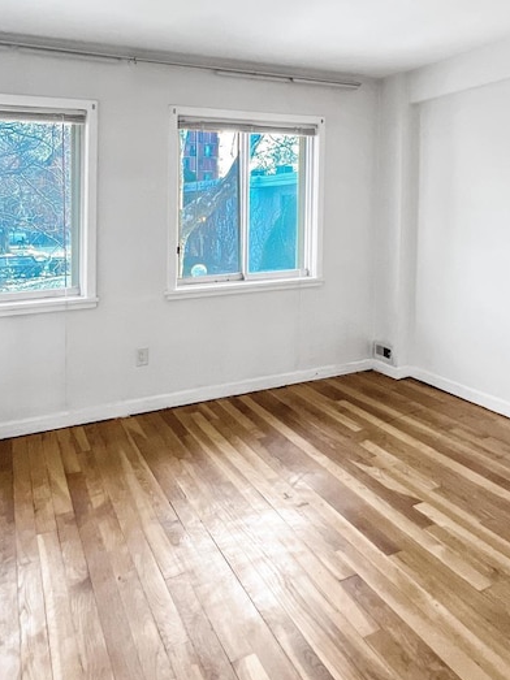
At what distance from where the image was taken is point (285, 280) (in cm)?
465

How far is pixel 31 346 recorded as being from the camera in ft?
12.6

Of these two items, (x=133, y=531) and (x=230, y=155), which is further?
(x=230, y=155)

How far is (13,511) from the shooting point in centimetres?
291

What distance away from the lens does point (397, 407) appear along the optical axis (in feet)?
13.9

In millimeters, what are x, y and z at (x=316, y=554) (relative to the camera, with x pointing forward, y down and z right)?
(2499, 883, 259)

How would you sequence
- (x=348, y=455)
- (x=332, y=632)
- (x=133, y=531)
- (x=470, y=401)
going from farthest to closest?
(x=470, y=401) → (x=348, y=455) → (x=133, y=531) → (x=332, y=632)

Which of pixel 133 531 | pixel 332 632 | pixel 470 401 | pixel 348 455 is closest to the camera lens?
pixel 332 632

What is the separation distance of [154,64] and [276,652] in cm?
349

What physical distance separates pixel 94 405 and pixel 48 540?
1.48 m

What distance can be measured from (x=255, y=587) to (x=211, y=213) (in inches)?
109

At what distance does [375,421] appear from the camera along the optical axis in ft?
13.0

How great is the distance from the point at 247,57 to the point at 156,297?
5.81 feet

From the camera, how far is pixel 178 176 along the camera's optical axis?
4150 mm

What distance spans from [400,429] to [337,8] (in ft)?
8.17

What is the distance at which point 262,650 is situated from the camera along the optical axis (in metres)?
1.97

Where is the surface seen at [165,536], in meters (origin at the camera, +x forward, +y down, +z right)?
(2.67, 0.85, -0.38)

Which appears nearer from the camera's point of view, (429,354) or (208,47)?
(208,47)

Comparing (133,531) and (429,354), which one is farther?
(429,354)

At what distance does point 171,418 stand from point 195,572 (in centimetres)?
179

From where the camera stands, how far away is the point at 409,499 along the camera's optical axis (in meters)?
2.93

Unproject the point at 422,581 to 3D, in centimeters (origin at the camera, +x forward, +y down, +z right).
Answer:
(230, 92, 64)

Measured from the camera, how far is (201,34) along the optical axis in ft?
11.5
